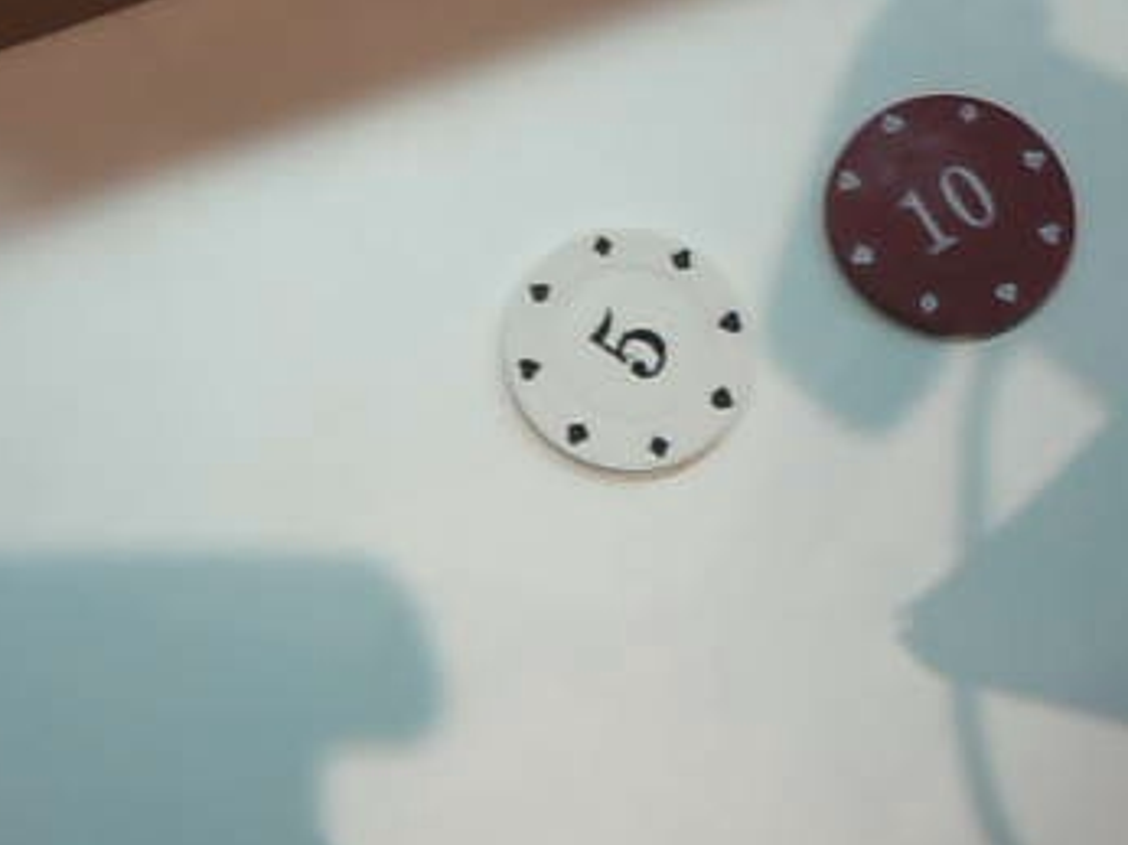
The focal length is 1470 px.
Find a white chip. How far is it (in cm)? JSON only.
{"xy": [624, 331], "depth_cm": 22.9}
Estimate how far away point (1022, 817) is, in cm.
21.7
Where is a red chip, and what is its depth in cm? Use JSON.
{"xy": [950, 210], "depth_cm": 23.5}
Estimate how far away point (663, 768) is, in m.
0.216
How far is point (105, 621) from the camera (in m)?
0.217
